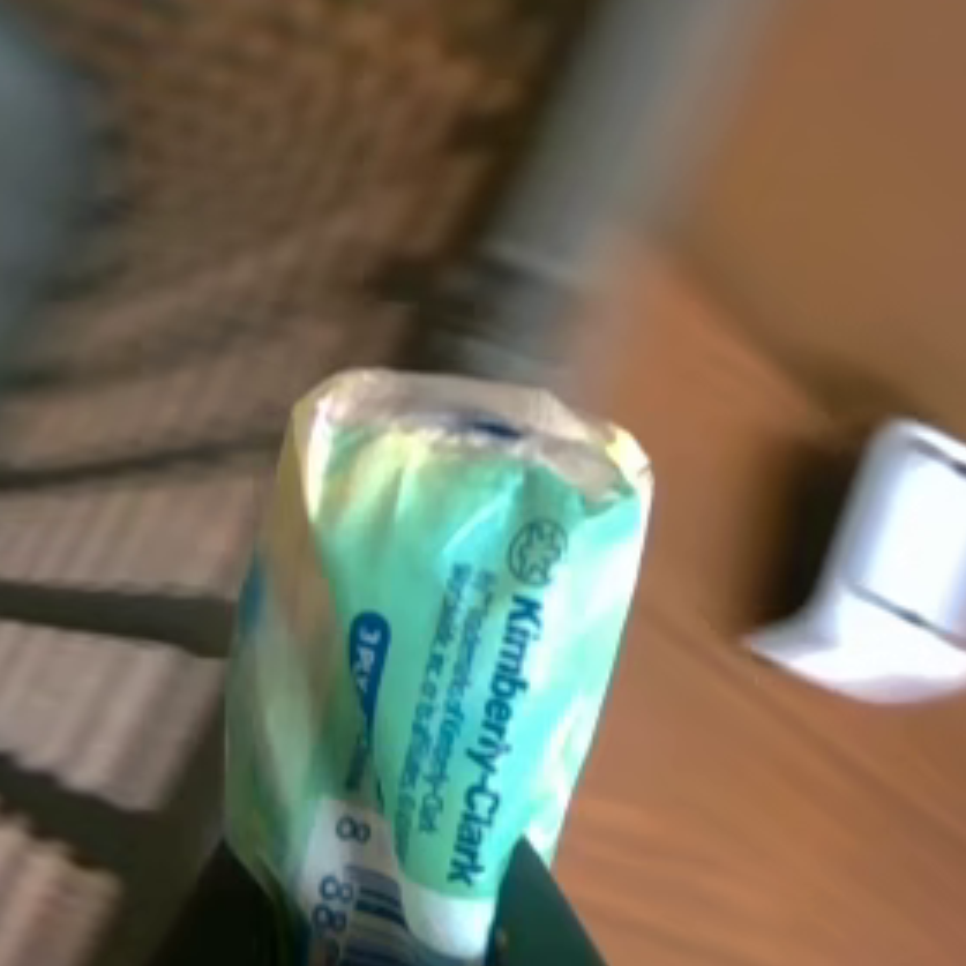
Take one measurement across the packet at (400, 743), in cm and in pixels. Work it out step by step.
Real size ~ 2.5 cm
Endpoints: (231, 699), (573, 788)
Apparent size = sqrt((573 - 231)**2 + (788 - 699)**2) = 353 px
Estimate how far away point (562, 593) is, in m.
0.069
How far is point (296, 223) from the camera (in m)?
0.242
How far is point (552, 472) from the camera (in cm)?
7.0
